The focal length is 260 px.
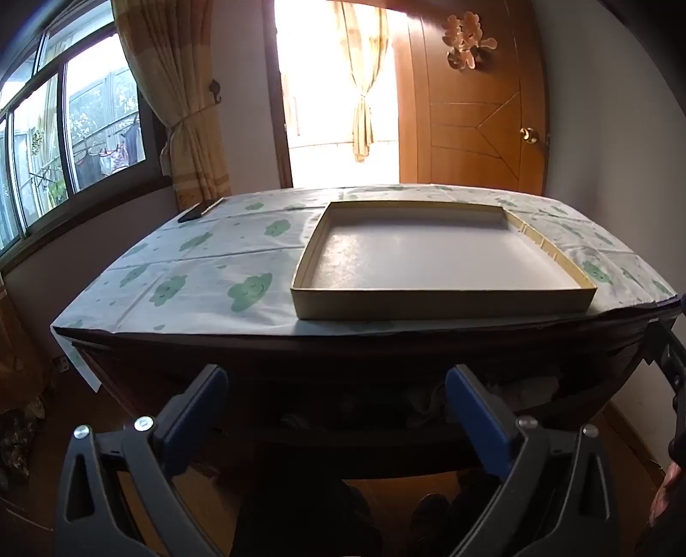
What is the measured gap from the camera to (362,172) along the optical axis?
8.954ft

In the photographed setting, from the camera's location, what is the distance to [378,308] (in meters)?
0.194

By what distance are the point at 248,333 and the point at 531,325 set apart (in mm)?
233

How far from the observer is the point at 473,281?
0.239 metres

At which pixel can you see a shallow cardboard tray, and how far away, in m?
(442, 302), 0.186 m

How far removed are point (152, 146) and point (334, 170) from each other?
2.099 m

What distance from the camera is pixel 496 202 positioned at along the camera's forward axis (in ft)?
1.704

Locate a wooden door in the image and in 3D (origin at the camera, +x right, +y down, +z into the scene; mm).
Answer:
(472, 107), at (632, -837, 876)

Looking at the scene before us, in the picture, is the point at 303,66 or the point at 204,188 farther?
the point at 303,66

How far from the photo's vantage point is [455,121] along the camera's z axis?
3.287 ft

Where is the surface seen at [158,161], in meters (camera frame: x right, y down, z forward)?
(-0.798, -0.573, 0.883)

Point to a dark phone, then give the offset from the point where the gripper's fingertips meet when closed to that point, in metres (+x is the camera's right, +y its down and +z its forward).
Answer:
[199, 211], offset (-0.340, -0.227, 0.441)

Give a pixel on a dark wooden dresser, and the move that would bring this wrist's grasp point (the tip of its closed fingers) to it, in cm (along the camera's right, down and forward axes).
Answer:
(301, 343), offset (-2.6, 0.6, 6.2)

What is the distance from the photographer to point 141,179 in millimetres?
890

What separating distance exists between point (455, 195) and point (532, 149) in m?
0.635

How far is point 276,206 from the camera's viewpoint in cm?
51.9

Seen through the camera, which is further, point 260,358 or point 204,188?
point 204,188

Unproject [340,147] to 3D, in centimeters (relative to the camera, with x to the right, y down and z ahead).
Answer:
(5.2, -154.2, 257.8)

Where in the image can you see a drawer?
[365,436]

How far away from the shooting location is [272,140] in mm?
1060

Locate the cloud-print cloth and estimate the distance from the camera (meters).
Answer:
(194, 274), 0.297 meters

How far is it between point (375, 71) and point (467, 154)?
173.0 cm

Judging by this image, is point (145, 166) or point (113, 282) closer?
point (113, 282)
